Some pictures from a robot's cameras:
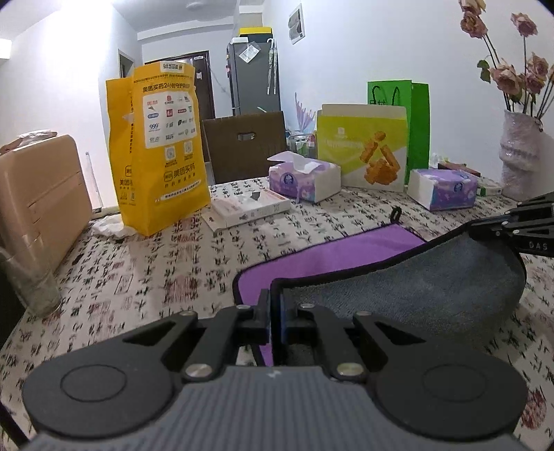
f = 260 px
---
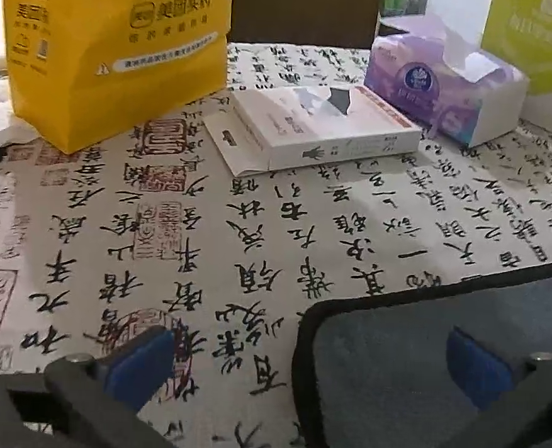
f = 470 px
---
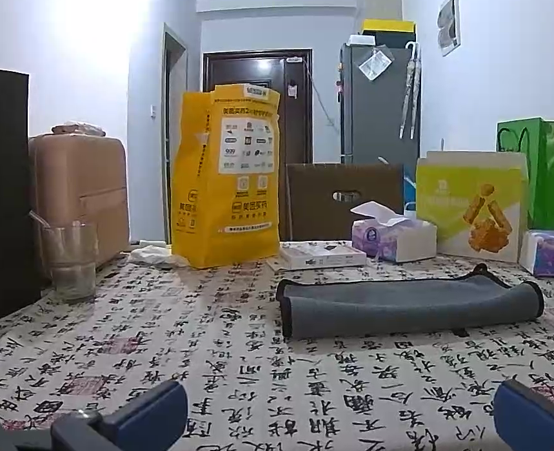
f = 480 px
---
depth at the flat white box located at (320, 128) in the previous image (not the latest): 0.340 m
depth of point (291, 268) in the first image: 0.323 m
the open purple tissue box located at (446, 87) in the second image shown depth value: 0.373 m
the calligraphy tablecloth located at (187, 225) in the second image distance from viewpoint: 0.280 m
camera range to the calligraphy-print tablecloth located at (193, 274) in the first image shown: 0.333 m
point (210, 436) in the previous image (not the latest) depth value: 0.180 m
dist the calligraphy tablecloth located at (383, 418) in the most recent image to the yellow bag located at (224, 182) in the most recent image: 0.554 m
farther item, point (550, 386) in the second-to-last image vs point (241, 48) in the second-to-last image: point (241, 48) in the second-to-last image
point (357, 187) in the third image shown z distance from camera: 1.591 m
